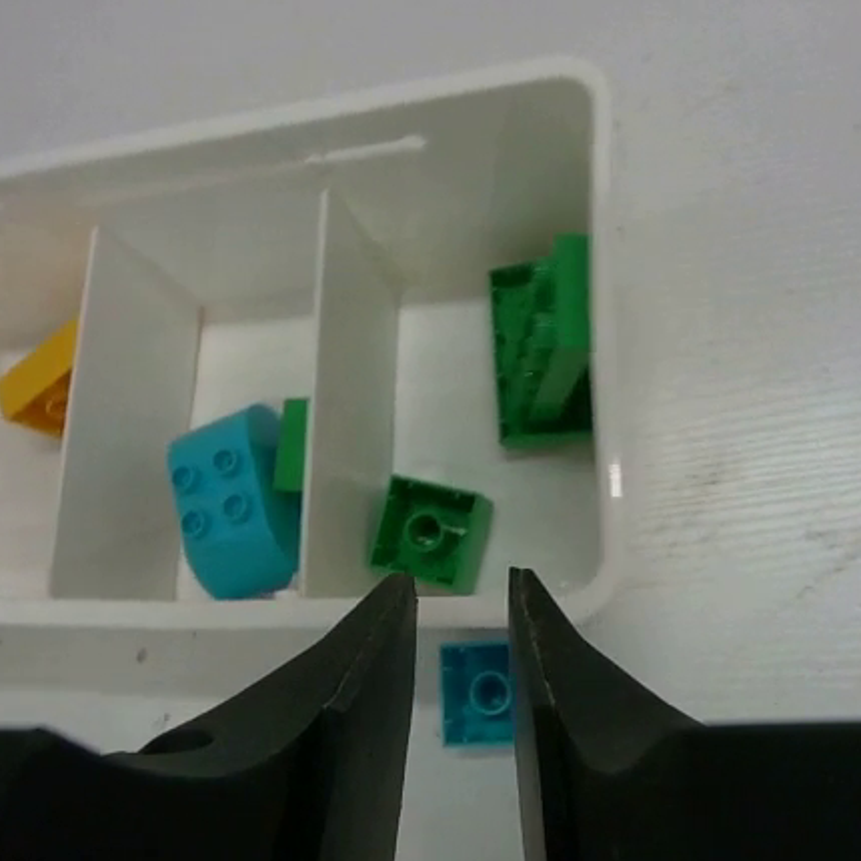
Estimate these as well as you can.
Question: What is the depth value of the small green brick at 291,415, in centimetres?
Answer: 26.3

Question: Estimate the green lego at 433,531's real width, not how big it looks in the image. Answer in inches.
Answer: 1.3

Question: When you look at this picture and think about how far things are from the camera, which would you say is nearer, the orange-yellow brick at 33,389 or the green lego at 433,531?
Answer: green lego

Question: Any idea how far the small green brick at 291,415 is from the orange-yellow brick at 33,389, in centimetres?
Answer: 11.6

